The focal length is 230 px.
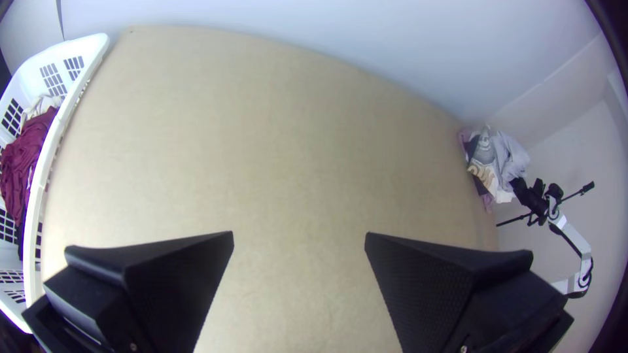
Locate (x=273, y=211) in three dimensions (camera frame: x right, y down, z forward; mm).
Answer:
(-33, 41, 304)

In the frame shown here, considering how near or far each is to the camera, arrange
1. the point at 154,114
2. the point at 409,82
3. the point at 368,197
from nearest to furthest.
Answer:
the point at 154,114
the point at 368,197
the point at 409,82

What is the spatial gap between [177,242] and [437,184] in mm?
578

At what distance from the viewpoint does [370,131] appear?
0.447 m

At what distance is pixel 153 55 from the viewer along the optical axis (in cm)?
31.1

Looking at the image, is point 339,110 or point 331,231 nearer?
point 331,231

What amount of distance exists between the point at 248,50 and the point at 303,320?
1.606ft

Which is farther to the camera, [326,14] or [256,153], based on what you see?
[326,14]

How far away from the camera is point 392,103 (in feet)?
1.742

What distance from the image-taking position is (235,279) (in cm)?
25.1

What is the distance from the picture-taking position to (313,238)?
12.27 inches

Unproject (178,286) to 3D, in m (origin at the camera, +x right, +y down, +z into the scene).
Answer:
(-0.038, 0.033, 0.059)

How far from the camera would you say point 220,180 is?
0.289m

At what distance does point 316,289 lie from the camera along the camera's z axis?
0.933ft

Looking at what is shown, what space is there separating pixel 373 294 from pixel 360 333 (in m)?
0.067

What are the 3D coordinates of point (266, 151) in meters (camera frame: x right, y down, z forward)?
(-0.047, -0.043, 0.332)

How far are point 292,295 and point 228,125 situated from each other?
25.9cm

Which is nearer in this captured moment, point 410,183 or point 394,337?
point 394,337

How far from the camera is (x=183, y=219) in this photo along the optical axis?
25.2 centimetres

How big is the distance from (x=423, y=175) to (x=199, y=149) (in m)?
0.471

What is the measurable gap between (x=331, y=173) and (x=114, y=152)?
338mm

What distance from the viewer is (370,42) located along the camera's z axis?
0.542 m

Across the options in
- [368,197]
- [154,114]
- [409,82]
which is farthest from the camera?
[409,82]
